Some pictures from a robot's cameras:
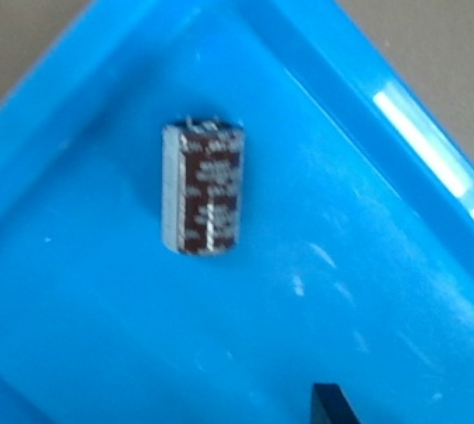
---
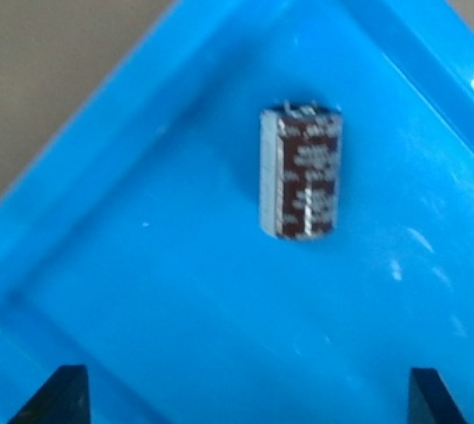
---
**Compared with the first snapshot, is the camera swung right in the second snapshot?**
no

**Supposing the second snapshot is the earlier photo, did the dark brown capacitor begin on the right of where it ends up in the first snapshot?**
yes

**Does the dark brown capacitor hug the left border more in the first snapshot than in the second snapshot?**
yes

